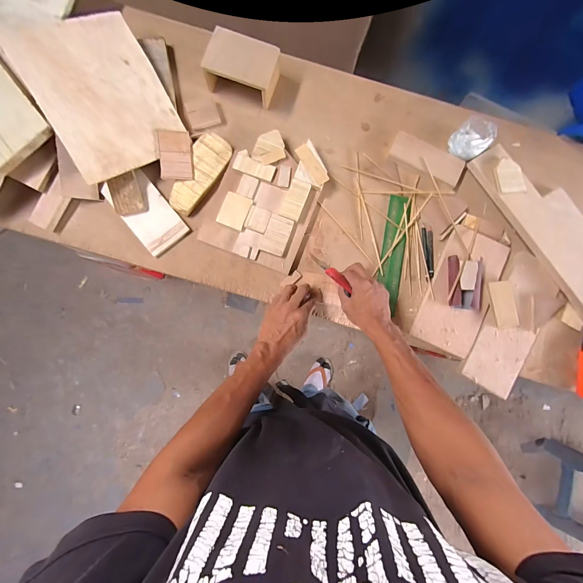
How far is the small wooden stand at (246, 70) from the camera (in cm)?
57.3
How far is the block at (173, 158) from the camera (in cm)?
55.7
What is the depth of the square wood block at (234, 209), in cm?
55.3
